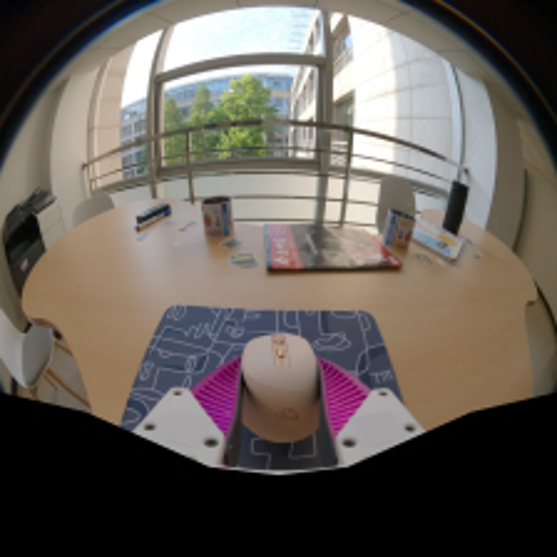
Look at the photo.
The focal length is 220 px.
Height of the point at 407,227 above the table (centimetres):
6.3
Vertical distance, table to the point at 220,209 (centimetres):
6.8
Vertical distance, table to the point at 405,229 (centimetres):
5.7
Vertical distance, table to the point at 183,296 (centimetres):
0.0
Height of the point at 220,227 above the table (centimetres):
2.5
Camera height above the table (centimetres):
21.4
